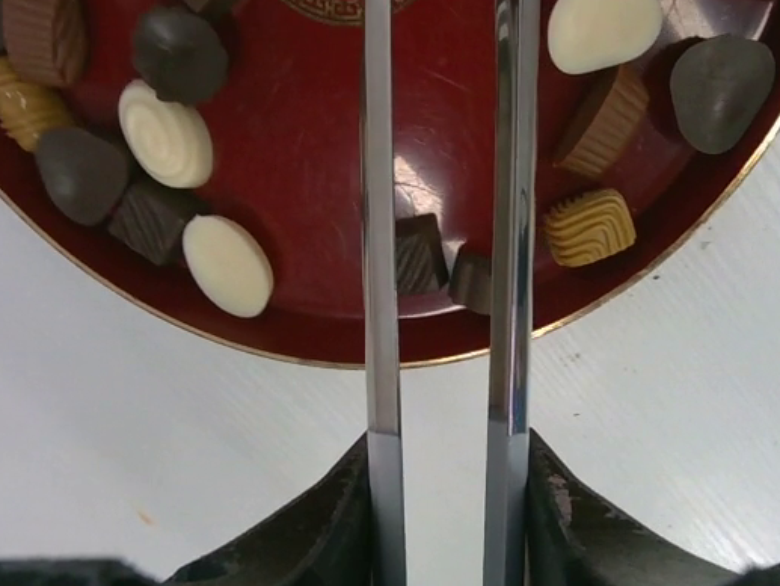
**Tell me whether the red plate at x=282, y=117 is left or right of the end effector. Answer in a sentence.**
Relative to the gripper, the red plate at x=282, y=117 is on the left.

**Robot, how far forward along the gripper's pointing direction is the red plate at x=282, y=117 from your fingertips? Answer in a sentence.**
The forward distance from the fingertips along the gripper's pointing direction to the red plate at x=282, y=117 is 13.2cm.

